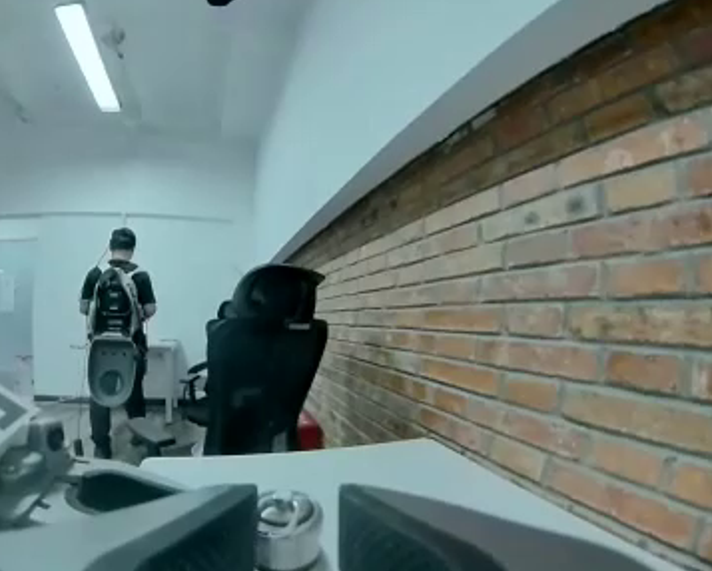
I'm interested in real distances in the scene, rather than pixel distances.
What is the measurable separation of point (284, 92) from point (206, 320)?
218.6 centimetres

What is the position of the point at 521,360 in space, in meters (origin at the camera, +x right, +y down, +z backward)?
(0.290, 0.119, -0.496)

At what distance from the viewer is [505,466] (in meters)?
0.47

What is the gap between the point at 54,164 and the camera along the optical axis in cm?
223.9

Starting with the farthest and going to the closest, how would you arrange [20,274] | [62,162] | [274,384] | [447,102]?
1. [62,162]
2. [20,274]
3. [274,384]
4. [447,102]

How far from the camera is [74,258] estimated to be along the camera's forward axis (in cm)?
229.3

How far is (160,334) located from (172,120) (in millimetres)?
2302

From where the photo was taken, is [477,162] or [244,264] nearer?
[477,162]

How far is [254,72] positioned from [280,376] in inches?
100.37

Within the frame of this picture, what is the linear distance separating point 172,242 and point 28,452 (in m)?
3.19

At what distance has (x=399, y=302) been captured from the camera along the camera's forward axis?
2.769ft

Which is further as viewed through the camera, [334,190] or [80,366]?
[80,366]

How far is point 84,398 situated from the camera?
84.54 inches

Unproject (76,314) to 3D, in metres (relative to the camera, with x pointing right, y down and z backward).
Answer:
(-2.794, 0.187, -2.240)

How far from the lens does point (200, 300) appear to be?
281.5 centimetres

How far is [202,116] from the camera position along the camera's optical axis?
2759 mm

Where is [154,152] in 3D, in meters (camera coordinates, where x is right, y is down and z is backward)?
(-2.088, -1.537, -2.747)

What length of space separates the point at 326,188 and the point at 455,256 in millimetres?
572

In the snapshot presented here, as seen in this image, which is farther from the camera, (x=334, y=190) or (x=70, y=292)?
(x=70, y=292)

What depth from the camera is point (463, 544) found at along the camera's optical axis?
0.189 feet

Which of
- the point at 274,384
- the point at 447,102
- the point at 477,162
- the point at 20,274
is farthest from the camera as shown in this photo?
the point at 20,274

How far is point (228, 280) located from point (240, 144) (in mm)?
1562

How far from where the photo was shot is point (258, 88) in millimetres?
2403
